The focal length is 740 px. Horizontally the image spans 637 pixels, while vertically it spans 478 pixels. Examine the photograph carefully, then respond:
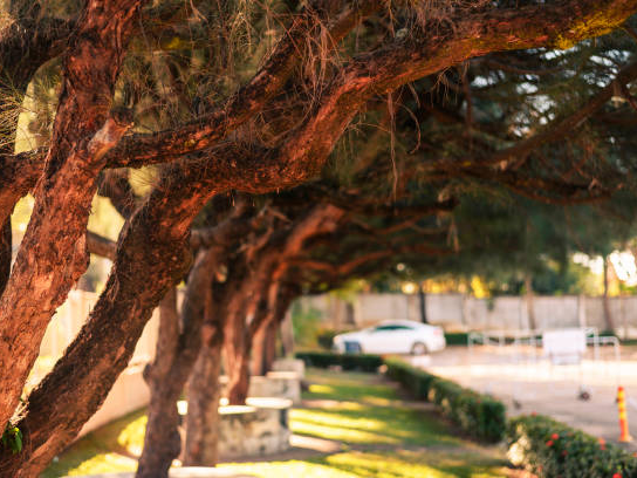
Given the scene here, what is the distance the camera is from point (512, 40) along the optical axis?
131 inches

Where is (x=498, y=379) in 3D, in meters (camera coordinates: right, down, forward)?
(5.26, 4.09, 21.58)

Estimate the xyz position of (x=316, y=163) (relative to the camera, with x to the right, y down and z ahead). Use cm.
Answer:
(-1, -39, 383)

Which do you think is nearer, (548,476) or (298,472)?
(548,476)

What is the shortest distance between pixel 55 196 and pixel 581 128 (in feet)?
14.5

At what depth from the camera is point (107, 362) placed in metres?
4.27

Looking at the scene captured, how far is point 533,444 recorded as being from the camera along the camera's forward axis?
902 centimetres

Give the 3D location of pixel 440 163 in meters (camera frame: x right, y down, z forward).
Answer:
(1.07, -0.66, 6.47)

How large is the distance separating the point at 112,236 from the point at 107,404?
9.85 feet

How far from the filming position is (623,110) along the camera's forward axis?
662 centimetres

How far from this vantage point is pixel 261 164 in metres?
3.86

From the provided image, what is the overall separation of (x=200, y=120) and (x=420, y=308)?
40.3 metres

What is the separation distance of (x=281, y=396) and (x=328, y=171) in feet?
32.7

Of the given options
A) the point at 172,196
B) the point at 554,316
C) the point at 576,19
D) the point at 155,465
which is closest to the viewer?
the point at 576,19

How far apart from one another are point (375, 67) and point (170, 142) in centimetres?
107

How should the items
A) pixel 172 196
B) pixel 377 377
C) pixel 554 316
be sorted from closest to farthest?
pixel 172 196
pixel 377 377
pixel 554 316

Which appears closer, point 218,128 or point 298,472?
point 218,128

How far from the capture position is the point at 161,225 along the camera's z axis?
170 inches

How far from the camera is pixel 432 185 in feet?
28.8

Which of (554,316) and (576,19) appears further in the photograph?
(554,316)

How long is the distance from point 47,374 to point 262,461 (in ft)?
22.9

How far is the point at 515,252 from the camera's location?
14.5 metres

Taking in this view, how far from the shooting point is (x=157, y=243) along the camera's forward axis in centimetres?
437
